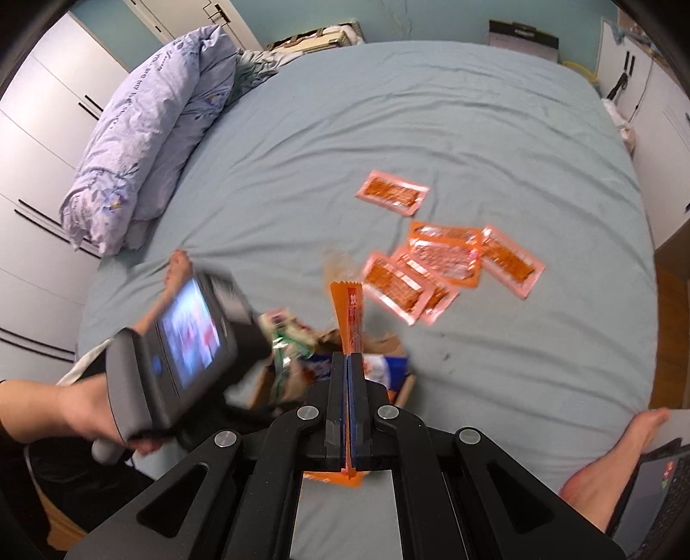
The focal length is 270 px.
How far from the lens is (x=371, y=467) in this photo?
0.07 m

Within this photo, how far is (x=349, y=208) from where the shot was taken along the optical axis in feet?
1.52

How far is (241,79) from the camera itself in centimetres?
81.6

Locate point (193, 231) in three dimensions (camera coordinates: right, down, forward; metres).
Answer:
(-0.383, -0.147, 0.589)

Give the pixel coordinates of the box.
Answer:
(388, 345)

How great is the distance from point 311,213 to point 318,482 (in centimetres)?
46.2

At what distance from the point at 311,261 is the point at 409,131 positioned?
366 mm

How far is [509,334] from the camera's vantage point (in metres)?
0.33

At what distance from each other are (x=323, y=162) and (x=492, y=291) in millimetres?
420

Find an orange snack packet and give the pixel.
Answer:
(350, 317)

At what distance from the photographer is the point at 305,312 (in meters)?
0.43

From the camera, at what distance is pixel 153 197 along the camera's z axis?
66.9 centimetres

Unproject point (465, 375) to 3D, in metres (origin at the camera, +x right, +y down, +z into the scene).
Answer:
(0.169, 0.122, 0.330)

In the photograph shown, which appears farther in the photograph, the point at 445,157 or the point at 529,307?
the point at 445,157

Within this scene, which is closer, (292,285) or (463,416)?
(463,416)

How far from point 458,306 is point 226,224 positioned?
50.2cm

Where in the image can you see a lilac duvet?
(142,129)

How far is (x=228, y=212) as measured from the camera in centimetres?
56.1

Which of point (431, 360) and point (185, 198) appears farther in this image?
point (185, 198)

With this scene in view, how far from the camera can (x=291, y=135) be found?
0.59 m
